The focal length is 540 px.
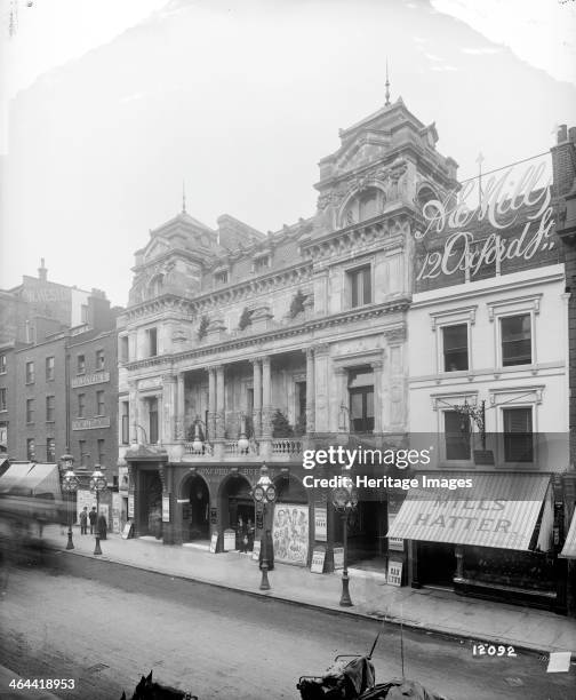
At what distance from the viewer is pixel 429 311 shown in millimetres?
16641

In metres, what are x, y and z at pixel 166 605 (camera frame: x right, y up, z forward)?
(-3.63, -7.63, 16.27)

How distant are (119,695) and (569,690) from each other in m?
8.53

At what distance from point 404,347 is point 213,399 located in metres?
10.8

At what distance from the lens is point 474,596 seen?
16.3 meters

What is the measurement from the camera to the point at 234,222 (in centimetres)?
2914

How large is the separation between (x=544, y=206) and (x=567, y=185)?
2486 millimetres

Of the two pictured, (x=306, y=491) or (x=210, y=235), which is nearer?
(x=306, y=491)

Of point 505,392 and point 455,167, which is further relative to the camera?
point 455,167

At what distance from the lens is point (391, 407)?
18.8 meters

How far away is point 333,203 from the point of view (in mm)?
20906

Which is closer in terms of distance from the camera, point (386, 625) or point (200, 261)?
point (386, 625)

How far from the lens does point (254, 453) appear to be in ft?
76.7

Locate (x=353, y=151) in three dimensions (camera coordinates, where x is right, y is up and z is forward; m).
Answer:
(2.43, 7.32, 20.12)

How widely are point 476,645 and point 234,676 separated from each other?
5366 mm

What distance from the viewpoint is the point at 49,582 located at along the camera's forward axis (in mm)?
18375

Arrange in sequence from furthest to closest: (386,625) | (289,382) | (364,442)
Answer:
(289,382) > (364,442) > (386,625)

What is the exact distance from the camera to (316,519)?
20.8 metres

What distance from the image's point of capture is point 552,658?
11766 mm

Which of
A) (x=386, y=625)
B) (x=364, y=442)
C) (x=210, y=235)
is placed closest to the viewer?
(x=386, y=625)

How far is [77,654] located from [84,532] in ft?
60.9

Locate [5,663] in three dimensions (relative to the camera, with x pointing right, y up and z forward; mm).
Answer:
(-5763, -6392, 11102)

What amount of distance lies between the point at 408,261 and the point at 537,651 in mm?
11715
